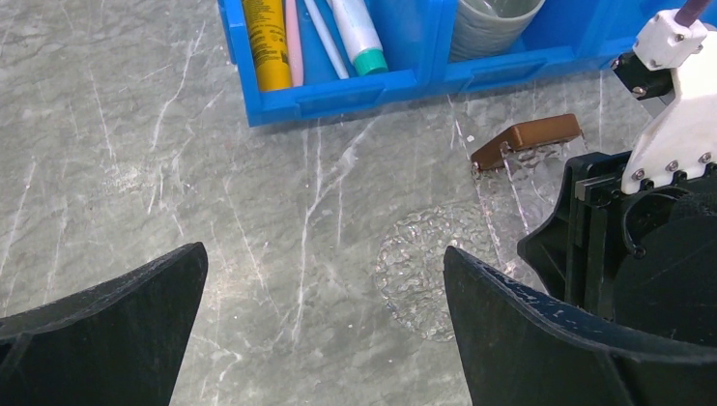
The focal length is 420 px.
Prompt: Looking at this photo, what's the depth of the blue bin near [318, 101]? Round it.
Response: I'd estimate 13 inches.

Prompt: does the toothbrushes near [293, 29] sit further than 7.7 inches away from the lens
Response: yes

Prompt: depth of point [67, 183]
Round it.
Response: Estimated at 13 inches.

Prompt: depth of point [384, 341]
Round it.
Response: It's roughly 14 inches from the lens.

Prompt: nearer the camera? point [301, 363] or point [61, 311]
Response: Should be point [61, 311].

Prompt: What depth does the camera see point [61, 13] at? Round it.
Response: I'd say 14 inches.

